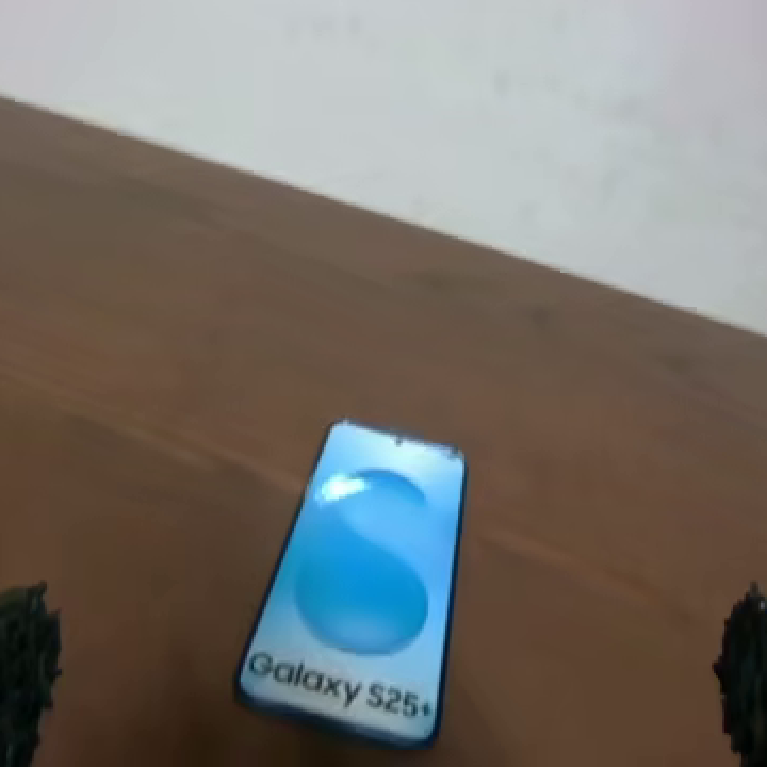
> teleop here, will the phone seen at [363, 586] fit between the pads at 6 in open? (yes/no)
yes
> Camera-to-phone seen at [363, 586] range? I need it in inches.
11
